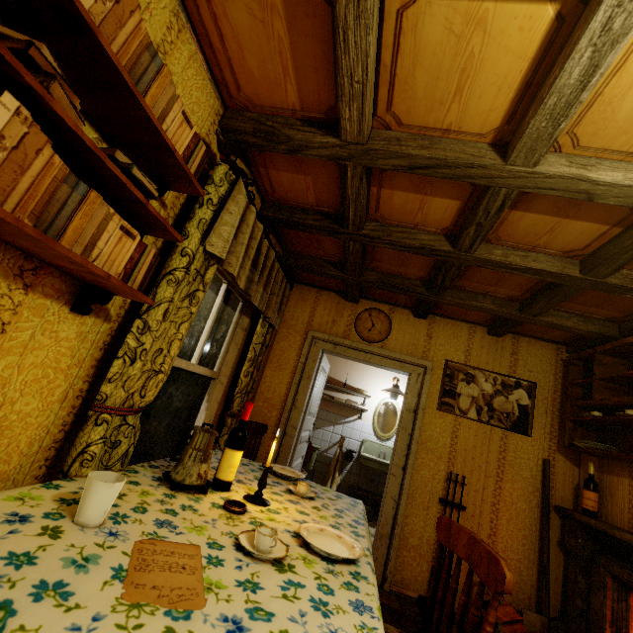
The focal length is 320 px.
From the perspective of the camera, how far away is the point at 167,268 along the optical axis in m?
1.55

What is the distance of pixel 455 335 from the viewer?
3.79 m

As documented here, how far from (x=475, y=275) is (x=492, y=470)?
6.81 feet

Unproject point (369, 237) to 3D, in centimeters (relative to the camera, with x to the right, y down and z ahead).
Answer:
(42, -63, 254)

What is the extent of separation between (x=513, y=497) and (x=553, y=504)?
37 cm

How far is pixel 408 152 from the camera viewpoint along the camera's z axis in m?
1.68

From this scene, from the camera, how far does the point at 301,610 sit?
899mm

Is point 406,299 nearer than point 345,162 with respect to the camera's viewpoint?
No

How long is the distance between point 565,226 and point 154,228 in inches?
92.9

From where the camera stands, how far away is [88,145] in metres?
0.90

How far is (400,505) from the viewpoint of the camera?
3.25 meters

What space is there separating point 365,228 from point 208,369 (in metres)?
1.69

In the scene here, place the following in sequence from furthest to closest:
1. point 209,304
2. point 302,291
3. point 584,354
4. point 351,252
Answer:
point 302,291, point 584,354, point 351,252, point 209,304

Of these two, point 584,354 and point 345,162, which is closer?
point 345,162

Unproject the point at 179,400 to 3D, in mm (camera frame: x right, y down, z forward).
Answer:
(-1003, 612, 2316)

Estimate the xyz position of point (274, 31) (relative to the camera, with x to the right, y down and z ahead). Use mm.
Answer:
(-189, -1285, 1425)

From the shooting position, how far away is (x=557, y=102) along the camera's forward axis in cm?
126

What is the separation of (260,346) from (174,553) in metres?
2.06

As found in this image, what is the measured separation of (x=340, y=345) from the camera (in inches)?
153

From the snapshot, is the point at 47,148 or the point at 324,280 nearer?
the point at 47,148

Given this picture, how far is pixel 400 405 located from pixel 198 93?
576 cm

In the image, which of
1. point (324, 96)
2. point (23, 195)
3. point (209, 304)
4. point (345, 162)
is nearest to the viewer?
point (23, 195)

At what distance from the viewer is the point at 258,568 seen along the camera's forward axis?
1049mm
